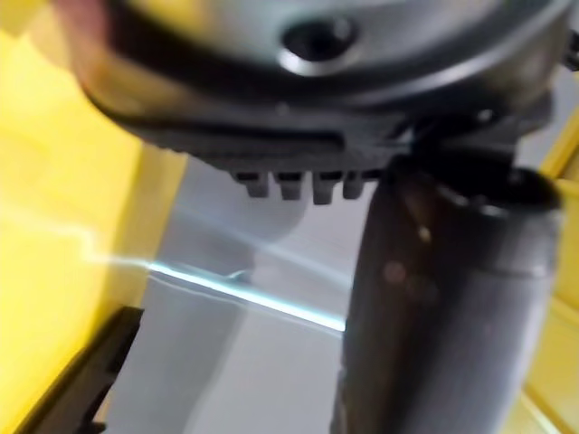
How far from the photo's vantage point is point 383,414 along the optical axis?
0.203 feet

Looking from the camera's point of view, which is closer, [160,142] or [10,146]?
[160,142]

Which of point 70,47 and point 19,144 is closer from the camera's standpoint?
point 70,47

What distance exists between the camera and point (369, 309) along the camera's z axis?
66 millimetres

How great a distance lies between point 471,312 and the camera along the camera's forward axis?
1.93 inches

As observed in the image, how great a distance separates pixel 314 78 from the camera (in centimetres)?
4.7

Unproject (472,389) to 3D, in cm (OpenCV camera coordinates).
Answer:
(3.4, 3.1, 5.4)

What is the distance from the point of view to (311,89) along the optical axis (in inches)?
1.91

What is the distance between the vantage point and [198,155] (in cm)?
6.7

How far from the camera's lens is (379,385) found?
0.062 m

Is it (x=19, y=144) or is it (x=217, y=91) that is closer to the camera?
(x=217, y=91)

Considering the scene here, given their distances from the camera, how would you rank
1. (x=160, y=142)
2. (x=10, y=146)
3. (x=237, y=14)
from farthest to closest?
(x=10, y=146)
(x=160, y=142)
(x=237, y=14)

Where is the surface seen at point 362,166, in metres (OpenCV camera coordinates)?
(0.016, -0.017, 0.072)

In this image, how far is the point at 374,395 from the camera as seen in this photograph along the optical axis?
0.064 m

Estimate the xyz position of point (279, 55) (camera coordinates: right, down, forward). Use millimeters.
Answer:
(-4, -30, 46)

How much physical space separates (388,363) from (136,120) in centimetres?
7.5

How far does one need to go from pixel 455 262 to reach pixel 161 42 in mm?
61

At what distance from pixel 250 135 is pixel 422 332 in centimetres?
5.4

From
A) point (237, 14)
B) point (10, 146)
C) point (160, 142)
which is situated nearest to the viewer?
point (237, 14)

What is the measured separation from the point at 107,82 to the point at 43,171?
162 mm

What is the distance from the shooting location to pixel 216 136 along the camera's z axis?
0.060m
